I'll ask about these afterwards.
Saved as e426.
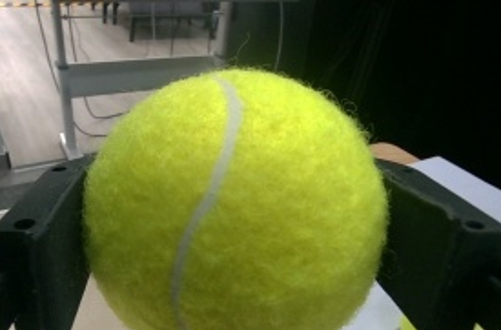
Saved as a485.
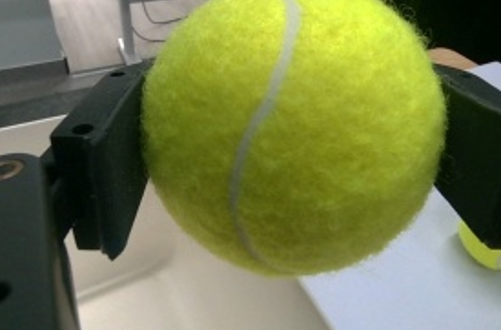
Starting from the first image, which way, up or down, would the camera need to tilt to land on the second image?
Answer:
down
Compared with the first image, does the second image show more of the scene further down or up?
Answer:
down
